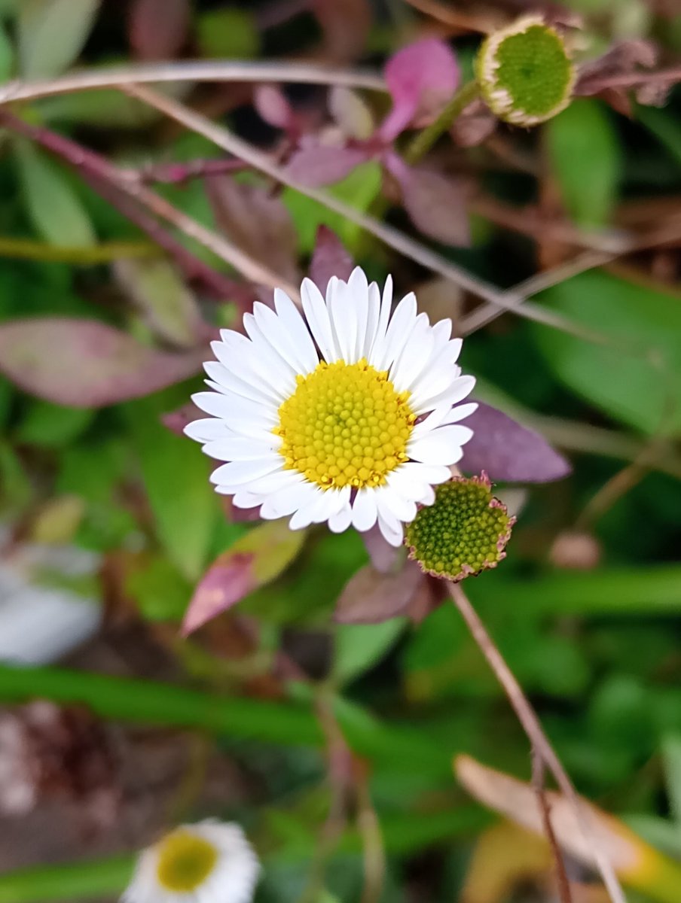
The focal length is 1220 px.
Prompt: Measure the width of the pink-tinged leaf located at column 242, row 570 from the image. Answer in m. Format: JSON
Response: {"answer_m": 0.003}

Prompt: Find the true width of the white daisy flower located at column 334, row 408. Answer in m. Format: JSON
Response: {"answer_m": 0.019}

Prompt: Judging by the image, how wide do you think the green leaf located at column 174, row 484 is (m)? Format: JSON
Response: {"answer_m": 0.006}

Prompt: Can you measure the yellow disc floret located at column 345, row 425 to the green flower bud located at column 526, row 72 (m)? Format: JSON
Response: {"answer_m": 0.027}

